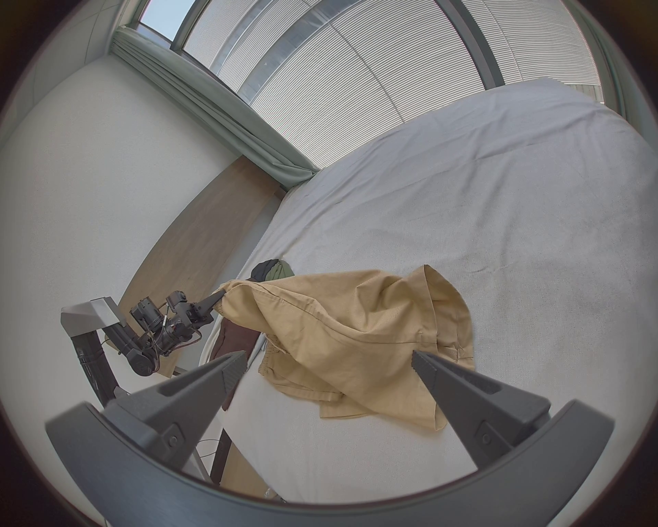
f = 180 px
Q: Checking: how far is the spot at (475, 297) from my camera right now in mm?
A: The range from the camera to the spot at (475, 297) is 197 millimetres.
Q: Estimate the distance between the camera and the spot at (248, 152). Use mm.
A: Relative to the camera, the spot at (248, 152) sits at a depth of 1069 millimetres.
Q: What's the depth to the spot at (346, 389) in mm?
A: In this image, the depth of the spot at (346, 389) is roughly 209 millimetres.
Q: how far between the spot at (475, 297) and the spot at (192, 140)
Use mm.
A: A string stretched from the spot at (475, 297) to the spot at (192, 140) would measure 1686 millimetres.
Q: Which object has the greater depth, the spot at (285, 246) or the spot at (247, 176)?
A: Between the spot at (285, 246) and the spot at (247, 176), the greater distance from the camera belongs to the spot at (247, 176).
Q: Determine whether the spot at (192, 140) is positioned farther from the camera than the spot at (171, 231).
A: yes
